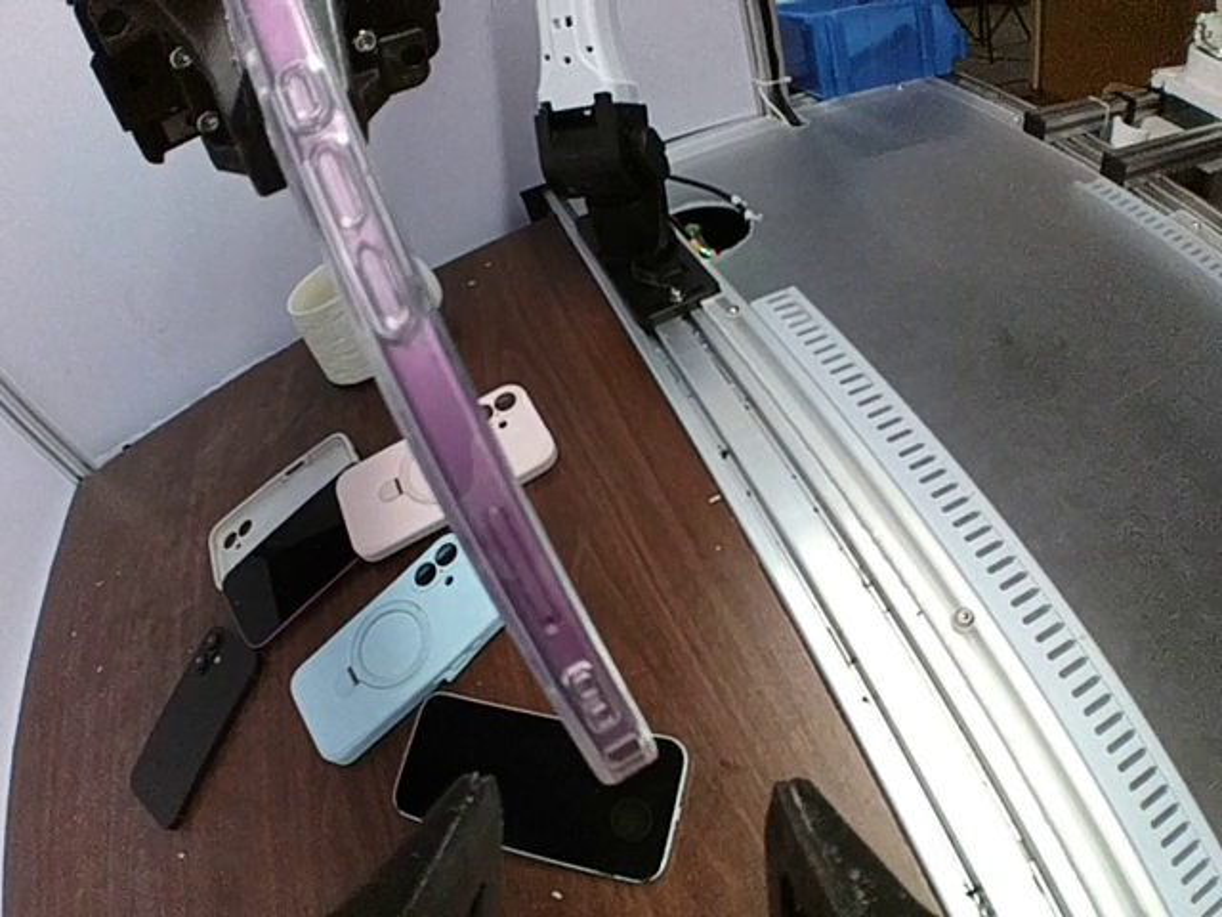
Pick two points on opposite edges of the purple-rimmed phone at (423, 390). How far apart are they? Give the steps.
Real size: about 1.0 cm
Edges: (390, 406), (464, 371)
Size in the image = sqrt((464 - 390)^2 + (406 - 371)^2) = 82 px
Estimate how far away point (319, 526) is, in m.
0.42
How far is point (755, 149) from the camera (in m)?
0.62
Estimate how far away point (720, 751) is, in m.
0.28
